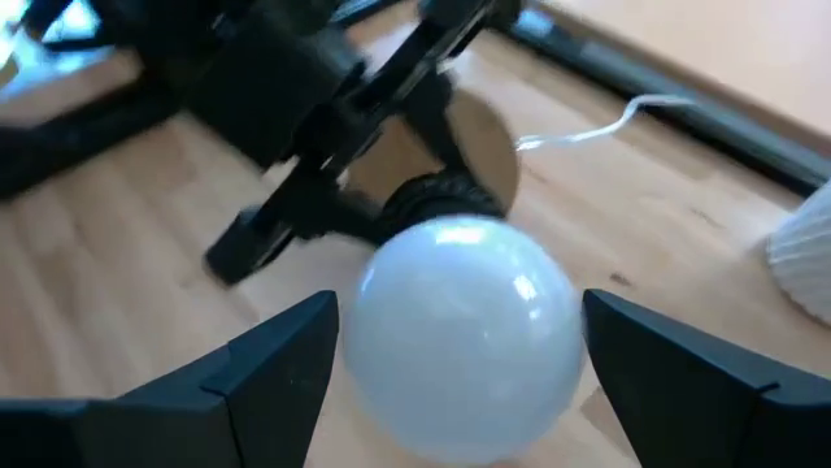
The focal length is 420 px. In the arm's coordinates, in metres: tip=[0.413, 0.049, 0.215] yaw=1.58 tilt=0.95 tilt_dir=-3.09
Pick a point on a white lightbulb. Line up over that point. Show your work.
White lightbulb: pixel (464, 339)
Going straight down, the gripper lands at: (463, 306)
Offset right in the image ~ -0.001 m
Offset up in the image ~ -0.014 m
Image right, in the arm's axes = (cos(yaw), sin(yaw)) = (cos(1.58), sin(1.58)) = (-0.009, 1.000)
Image up, in the arm's axes = (-sin(yaw), cos(yaw)) = (-1.000, -0.009)
Move = offset right * image right + offset up * image up = -0.001 * (-0.009, 1.000) + (-0.014) * (-1.000, -0.009) = (0.014, -0.001) m
New position = tip + move = (0.413, 0.049) + (0.014, -0.001) = (0.427, 0.048) m
Length of the move = sqrt(0.014**2 + (-0.001)**2) = 0.014 m
Lined up before moving (within 0.02 m)? 0.014 < 0.02, so yes
